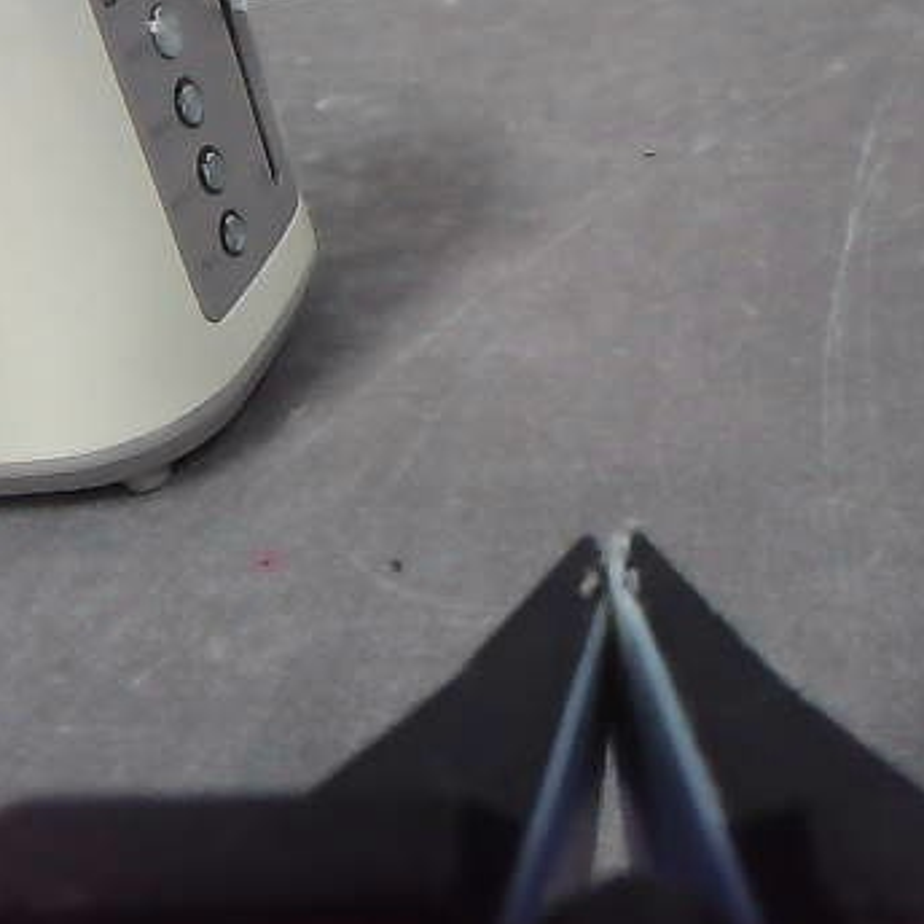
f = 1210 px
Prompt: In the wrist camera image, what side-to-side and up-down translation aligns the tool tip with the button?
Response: 12.2 centimetres to the left, 2.8 centimetres up

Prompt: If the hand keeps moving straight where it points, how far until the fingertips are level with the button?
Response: 23.4 centimetres

